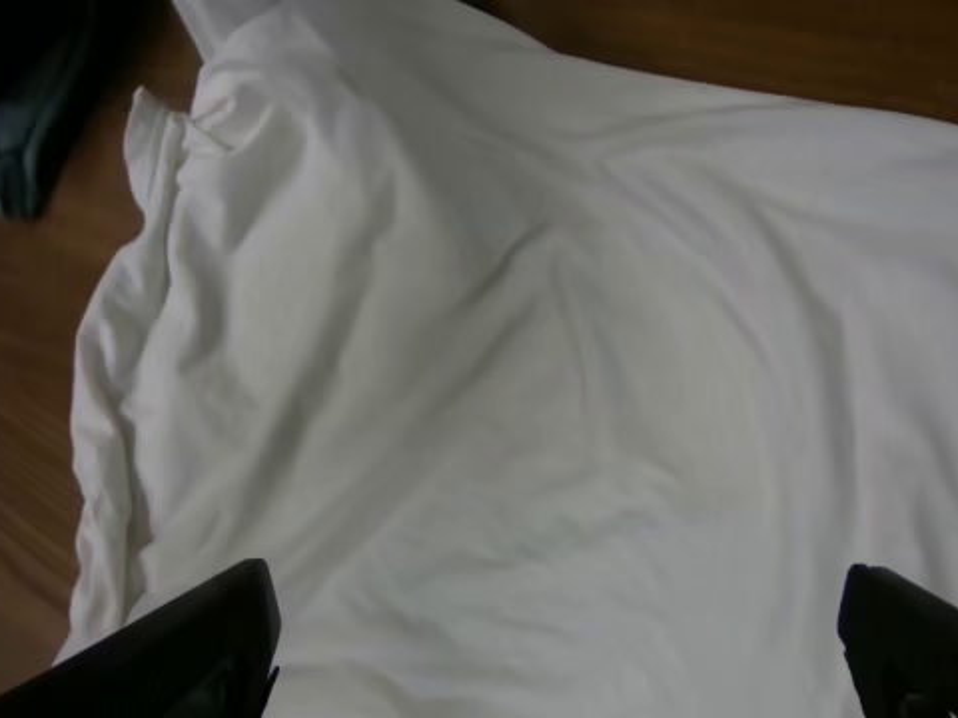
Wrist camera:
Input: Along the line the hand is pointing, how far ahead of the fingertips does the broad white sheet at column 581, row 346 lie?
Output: 0.26 meters.
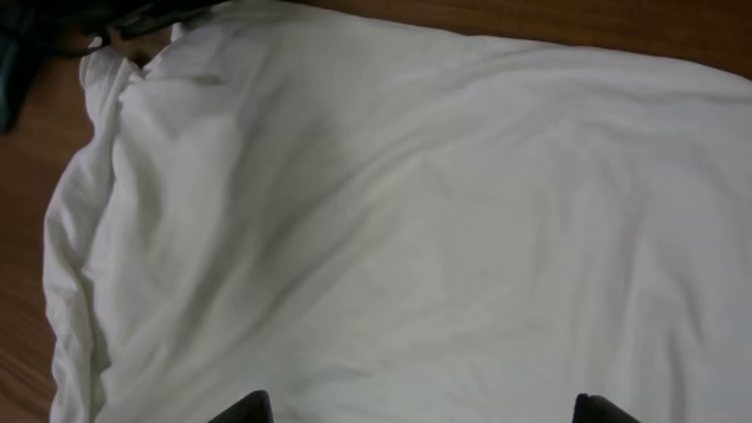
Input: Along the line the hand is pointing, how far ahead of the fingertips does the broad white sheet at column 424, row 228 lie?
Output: 0.25 meters.
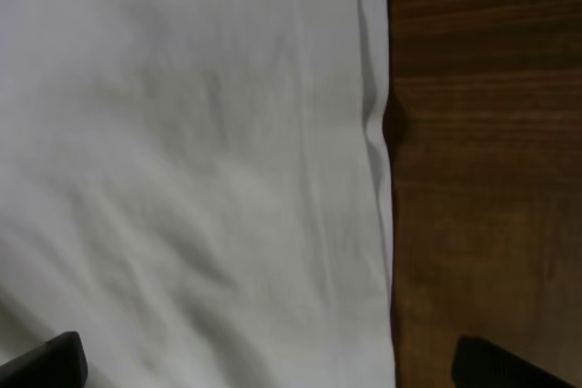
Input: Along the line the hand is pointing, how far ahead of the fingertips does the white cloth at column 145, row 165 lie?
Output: 0.12 meters.
